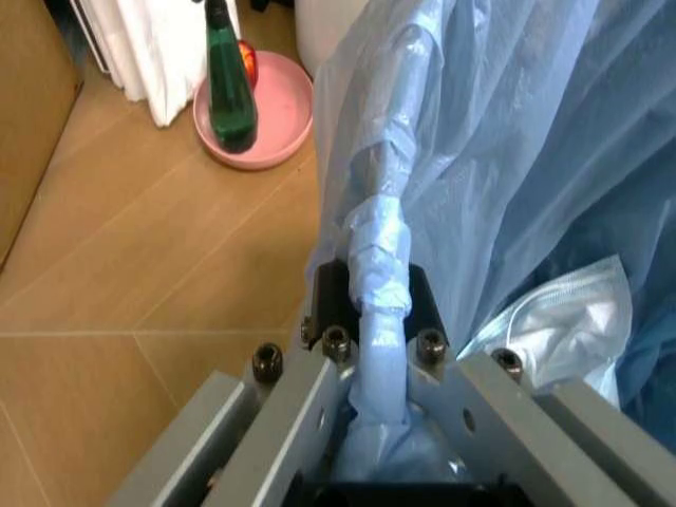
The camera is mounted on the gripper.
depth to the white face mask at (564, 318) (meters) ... 0.225
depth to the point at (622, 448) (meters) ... 0.065
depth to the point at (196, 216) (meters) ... 0.539
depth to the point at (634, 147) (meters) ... 0.177
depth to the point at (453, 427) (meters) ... 0.083
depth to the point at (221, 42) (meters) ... 0.481
